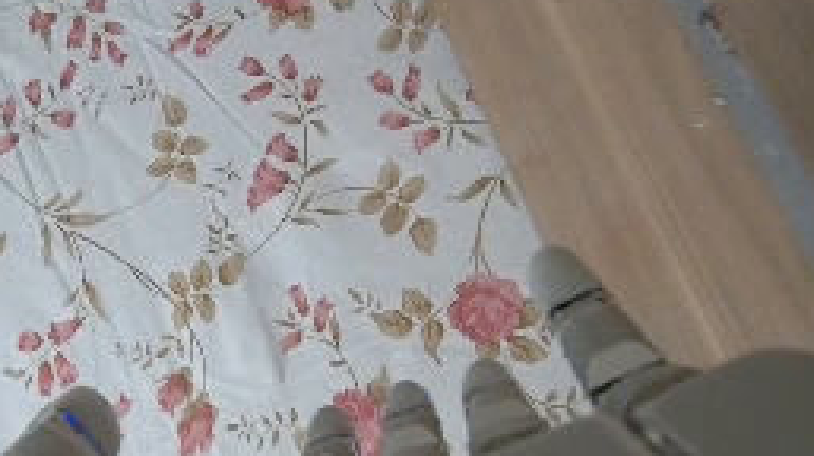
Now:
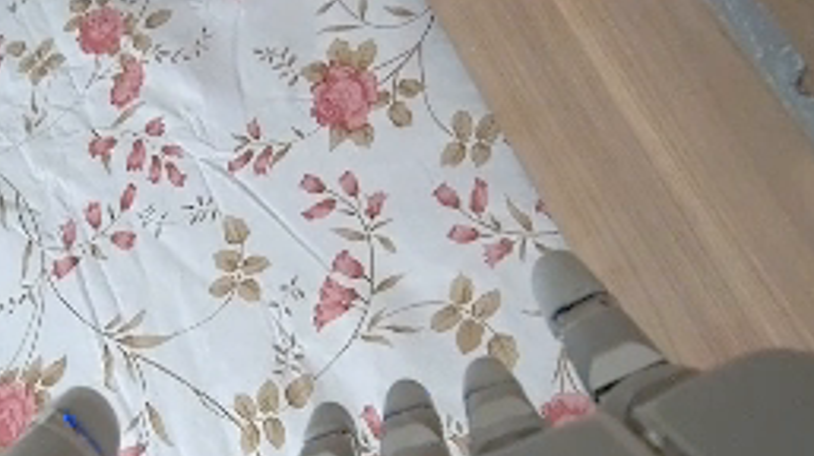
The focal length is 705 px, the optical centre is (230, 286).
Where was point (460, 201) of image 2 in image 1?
[394, 87]
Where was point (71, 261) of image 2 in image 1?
[10, 138]
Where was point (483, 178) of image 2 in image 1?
[416, 65]
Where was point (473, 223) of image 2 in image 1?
[404, 109]
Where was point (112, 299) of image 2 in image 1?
[51, 178]
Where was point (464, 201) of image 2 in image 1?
[397, 87]
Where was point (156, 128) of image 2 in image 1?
[97, 4]
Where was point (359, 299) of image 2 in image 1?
[291, 182]
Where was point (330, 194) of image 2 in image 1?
[268, 77]
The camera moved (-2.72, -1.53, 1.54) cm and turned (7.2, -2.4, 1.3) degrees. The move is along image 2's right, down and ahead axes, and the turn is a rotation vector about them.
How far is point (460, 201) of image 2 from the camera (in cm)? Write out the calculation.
Same point in image 1: (394, 87)
Lens distortion: small, but non-square pixels can throw off triangulation
Estimated depth ≈ 52.4 cm
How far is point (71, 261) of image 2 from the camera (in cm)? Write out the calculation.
Same point in image 1: (10, 138)
Lens distortion: small, but non-square pixels can throw off triangulation
Estimated depth ≈ 60.6 cm
